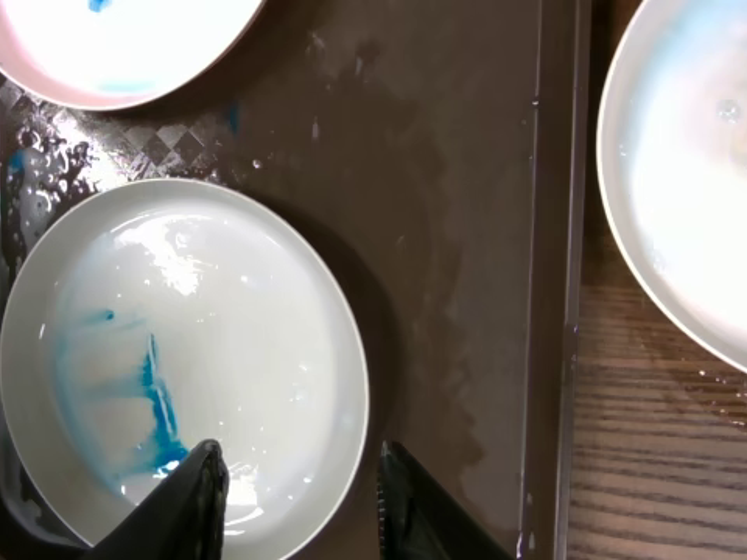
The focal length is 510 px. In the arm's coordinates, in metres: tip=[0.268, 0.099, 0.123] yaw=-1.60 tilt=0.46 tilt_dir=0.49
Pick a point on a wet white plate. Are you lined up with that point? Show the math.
Wet white plate: pixel (98, 55)
Going straight down, the gripper lands at: (373, 346)
Error right in the image ≈ -0.135 m
Error up in the image ≈ 0.139 m
Image right, in the arm's axes = (cos(yaw), sin(yaw)) = (cos(-1.60), sin(-1.60)) = (-0.029, -1.000)
Image up, in the arm's axes = (-sin(yaw), cos(yaw)) = (1.000, -0.029)
Move = error right × image right + error up × image up = -0.135 × (-0.029, -1.000) + 0.139 × (1.000, -0.029) = (0.143, 0.131) m
Target = tip + move = (0.268, 0.099) + (0.143, 0.131) = (0.411, 0.230) m
Length of the move = √(0.143² + 0.131²) = 0.194 m
Lined up (within 0.02 m)? 0.194 ≥ 0.02, so no
